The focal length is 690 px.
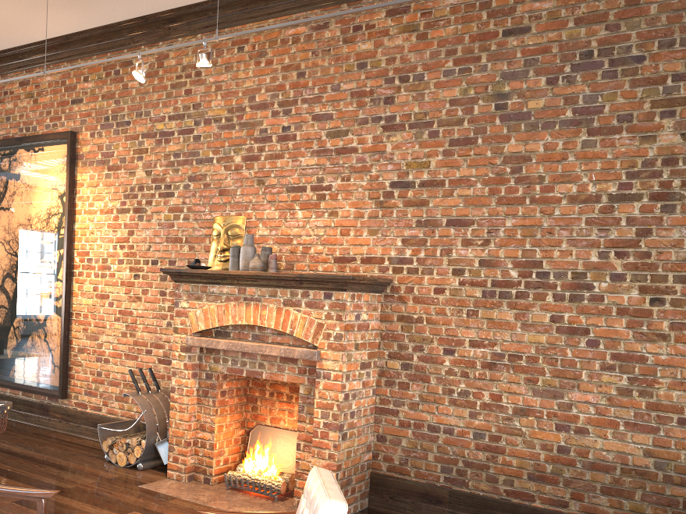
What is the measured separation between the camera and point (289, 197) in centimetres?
625

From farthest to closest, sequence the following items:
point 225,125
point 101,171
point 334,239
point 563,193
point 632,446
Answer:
point 101,171
point 225,125
point 334,239
point 563,193
point 632,446

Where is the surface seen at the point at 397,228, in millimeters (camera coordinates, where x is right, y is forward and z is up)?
(441, 5646, 223)

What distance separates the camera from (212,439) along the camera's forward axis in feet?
19.5

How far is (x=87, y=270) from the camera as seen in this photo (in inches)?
302

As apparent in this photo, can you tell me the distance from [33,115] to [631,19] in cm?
658

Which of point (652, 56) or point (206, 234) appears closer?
point (652, 56)

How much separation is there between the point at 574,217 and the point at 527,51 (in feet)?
4.14

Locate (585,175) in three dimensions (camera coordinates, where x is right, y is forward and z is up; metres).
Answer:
(1.68, 4.90, 0.56)

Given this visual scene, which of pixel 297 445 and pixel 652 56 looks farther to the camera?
pixel 297 445

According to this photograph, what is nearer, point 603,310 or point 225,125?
point 603,310

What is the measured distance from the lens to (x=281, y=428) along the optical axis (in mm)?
6074

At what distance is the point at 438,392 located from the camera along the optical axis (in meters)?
5.34

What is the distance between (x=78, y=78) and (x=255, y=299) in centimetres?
392

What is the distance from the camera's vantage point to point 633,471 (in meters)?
4.55

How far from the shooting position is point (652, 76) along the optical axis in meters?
4.73

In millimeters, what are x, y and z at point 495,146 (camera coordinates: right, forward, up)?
(1131, 5263, 816)

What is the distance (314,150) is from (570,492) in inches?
137

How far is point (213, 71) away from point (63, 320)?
128 inches

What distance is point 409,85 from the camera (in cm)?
569

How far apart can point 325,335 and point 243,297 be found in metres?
0.87

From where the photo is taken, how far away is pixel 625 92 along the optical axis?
480cm

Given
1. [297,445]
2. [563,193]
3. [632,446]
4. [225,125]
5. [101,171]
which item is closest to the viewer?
[632,446]
